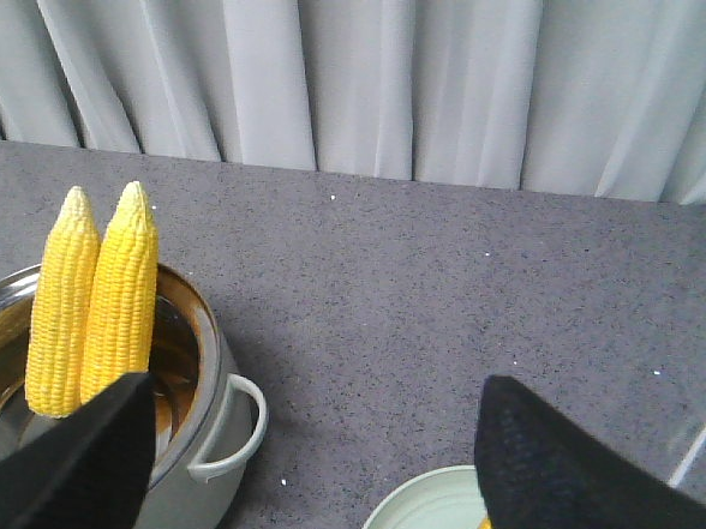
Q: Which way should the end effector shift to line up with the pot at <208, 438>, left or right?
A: left
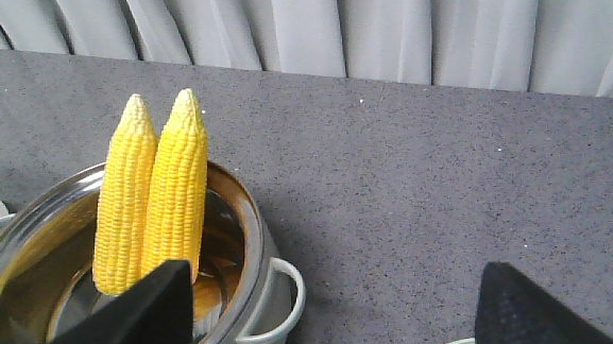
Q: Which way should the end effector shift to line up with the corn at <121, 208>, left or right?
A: left
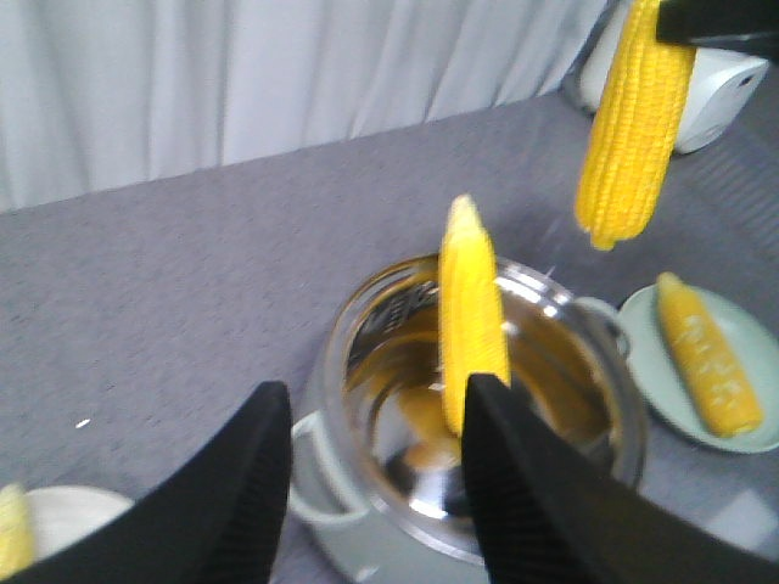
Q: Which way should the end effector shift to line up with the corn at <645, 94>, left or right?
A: right
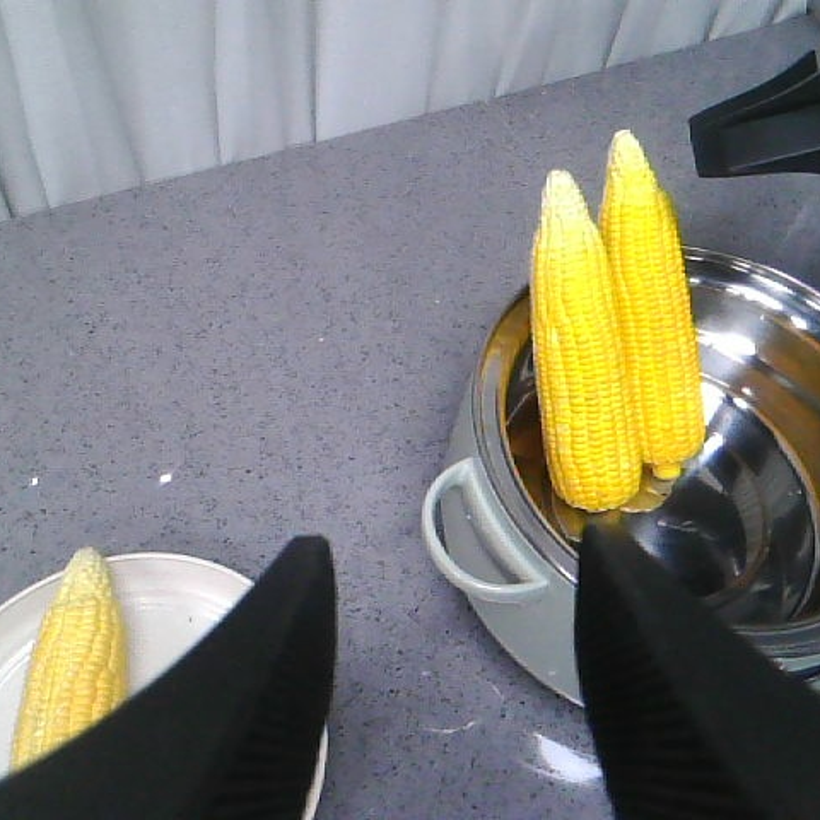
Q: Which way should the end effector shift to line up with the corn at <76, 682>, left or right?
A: left
